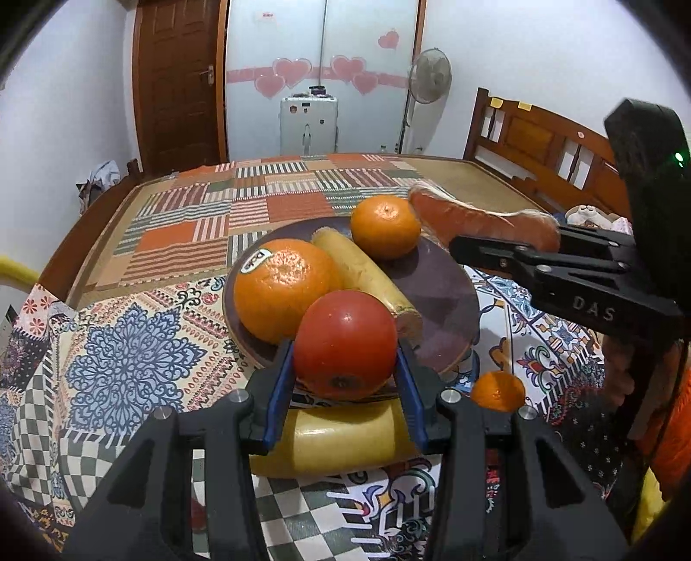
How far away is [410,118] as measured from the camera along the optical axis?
5.725ft

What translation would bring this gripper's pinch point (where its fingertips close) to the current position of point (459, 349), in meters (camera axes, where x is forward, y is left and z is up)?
(0.023, -0.072, -0.011)

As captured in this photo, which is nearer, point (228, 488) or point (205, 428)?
point (228, 488)

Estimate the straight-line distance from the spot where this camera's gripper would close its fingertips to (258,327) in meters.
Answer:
0.050

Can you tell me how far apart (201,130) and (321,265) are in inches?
102.64

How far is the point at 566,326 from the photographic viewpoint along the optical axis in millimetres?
204

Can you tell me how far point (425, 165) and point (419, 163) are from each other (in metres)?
0.049

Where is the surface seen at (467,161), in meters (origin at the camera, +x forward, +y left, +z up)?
(1.465, -0.784, 0.756)

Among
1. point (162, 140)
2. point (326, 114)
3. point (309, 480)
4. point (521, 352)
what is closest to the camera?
point (309, 480)

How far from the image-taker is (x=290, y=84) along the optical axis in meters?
1.518

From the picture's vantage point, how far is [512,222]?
12.7 centimetres

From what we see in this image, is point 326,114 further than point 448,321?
Yes

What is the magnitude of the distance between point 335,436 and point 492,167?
1.697 m

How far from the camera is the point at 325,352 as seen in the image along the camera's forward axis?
0.096m

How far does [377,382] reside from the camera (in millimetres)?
103

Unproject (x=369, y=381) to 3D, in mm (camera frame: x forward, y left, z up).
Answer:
(100, -9, -41)

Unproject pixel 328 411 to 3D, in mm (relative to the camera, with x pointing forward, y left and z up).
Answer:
(116, 8, -64)

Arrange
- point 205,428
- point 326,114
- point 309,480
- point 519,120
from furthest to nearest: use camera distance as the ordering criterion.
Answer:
1. point 326,114
2. point 519,120
3. point 309,480
4. point 205,428

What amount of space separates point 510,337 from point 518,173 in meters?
1.422

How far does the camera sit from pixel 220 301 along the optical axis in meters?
0.205

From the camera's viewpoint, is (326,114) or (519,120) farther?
(326,114)

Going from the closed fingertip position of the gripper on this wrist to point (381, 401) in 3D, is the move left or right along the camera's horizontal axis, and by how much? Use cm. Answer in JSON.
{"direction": "right", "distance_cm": 1.8}

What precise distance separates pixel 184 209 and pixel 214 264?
0.349 metres

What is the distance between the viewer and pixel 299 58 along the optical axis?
1395 millimetres

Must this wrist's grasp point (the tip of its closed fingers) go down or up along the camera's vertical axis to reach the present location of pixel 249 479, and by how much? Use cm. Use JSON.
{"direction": "down", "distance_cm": 1.7}

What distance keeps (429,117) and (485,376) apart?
2116 millimetres

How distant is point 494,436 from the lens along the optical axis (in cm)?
6.0
